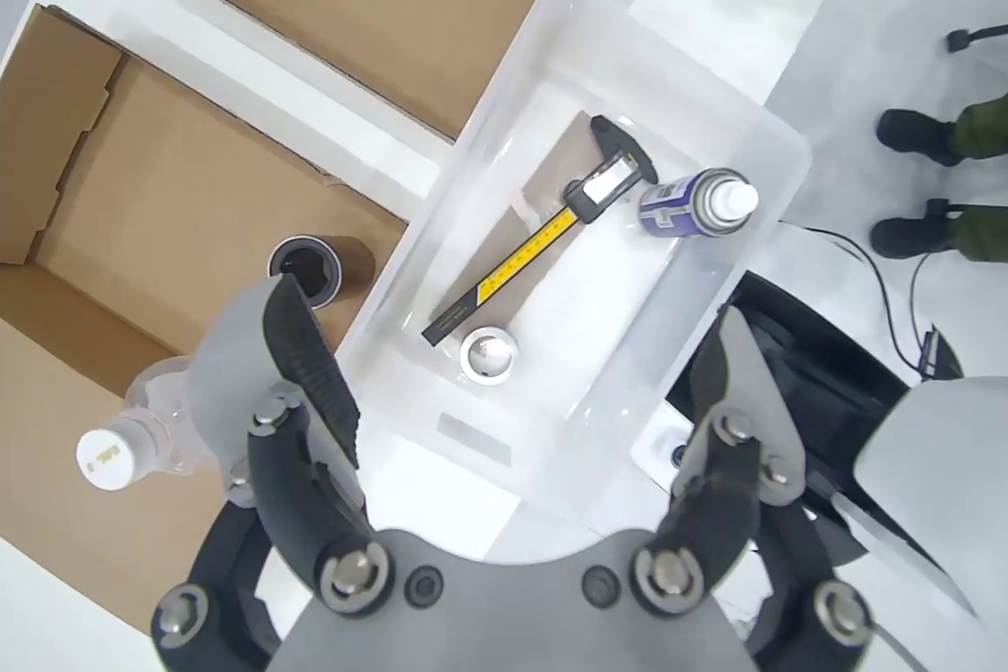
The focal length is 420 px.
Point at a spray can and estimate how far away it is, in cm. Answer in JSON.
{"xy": [713, 202], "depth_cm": 25.2}
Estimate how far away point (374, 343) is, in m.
0.301
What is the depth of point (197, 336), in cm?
34.6
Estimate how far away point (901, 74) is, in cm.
106.3
